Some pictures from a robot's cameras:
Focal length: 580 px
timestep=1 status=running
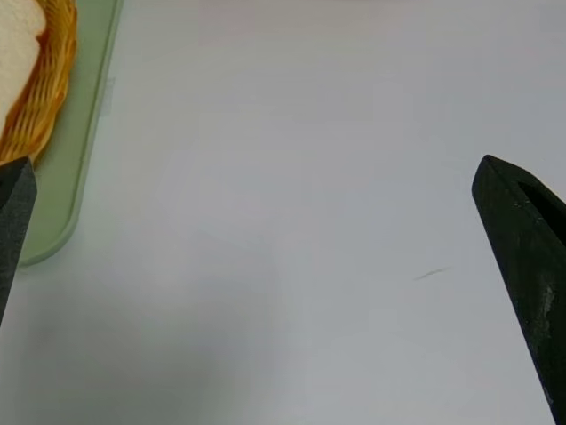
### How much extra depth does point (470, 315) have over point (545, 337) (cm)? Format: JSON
{"estimate_cm": 21.7}

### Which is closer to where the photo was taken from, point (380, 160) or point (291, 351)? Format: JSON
{"estimate": "point (291, 351)"}

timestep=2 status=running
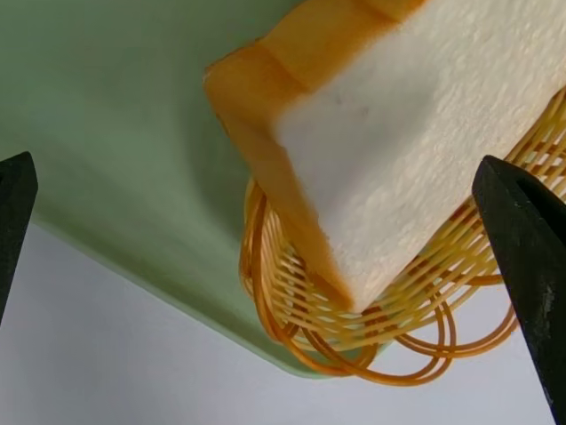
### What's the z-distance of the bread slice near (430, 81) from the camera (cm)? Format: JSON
{"estimate_cm": 14.1}

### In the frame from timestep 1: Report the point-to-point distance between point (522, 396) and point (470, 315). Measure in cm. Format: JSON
{"estimate_cm": 4.4}

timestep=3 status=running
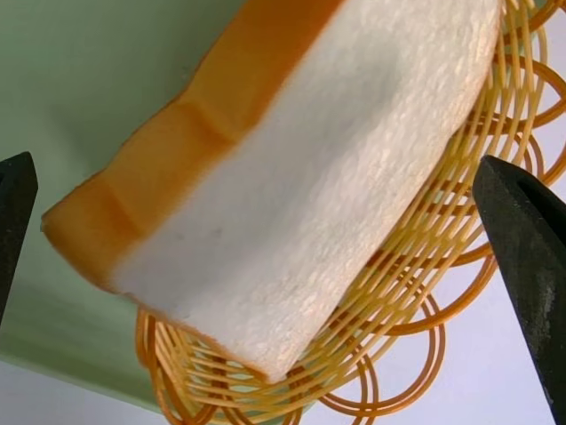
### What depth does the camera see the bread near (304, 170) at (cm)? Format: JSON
{"estimate_cm": 13.6}

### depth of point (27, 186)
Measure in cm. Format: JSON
{"estimate_cm": 10.7}

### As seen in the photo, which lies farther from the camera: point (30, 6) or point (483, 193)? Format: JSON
{"estimate": "point (30, 6)"}

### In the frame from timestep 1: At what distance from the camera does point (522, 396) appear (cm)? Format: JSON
{"estimate_cm": 30.0}

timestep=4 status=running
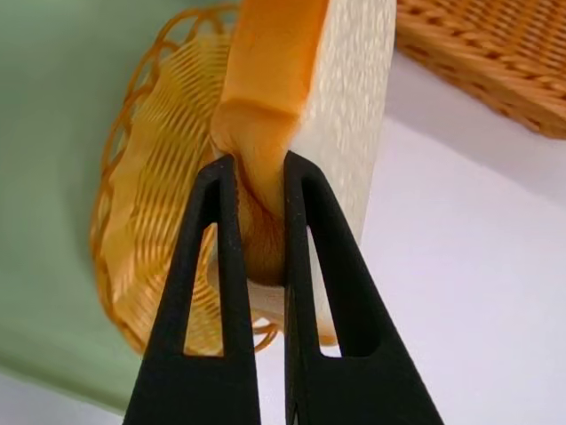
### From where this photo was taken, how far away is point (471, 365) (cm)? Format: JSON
{"estimate_cm": 39.1}

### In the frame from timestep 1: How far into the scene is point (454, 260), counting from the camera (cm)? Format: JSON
{"estimate_cm": 32.9}

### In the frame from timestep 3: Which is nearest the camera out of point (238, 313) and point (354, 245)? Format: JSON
{"estimate": "point (238, 313)"}

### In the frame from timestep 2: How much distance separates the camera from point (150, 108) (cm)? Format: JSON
{"estimate_cm": 18.7}

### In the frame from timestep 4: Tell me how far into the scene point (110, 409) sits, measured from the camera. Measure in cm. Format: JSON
{"estimate_cm": 30.3}

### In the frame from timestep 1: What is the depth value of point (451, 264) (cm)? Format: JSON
{"estimate_cm": 32.8}

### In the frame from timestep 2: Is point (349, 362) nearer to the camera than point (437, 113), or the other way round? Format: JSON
{"estimate": "point (437, 113)"}

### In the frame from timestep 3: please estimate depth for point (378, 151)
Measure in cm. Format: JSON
{"estimate_cm": 16.3}

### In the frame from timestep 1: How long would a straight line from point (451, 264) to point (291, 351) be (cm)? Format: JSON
{"estimate_cm": 10.1}

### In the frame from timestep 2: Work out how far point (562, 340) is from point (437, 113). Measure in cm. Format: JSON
{"estimate_cm": 7.4}

